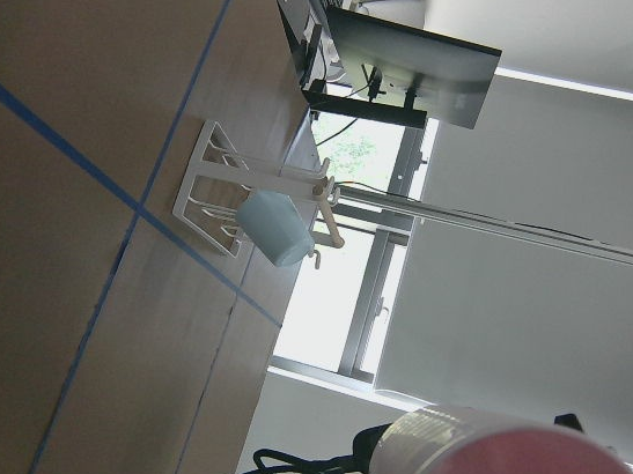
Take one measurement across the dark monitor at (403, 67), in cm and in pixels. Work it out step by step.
Real size ≈ 31.2 cm
Edge pixels: (337, 50), (487, 89)
Size in the image = sqrt((487 - 337)^2 + (89 - 50)^2) = 155 px
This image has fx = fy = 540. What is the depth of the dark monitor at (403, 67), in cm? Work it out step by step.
Distance = focal length * real size / size in the image = 540 * 31.2 / 155 = 108.7 cm
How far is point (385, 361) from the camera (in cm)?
253.9
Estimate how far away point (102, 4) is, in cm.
45.1
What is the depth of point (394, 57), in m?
1.041
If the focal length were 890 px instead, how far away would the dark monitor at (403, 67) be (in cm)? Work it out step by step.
Distance = focal length * real size / size in the image = 890 * 31.2 / 155 = 179.1 cm
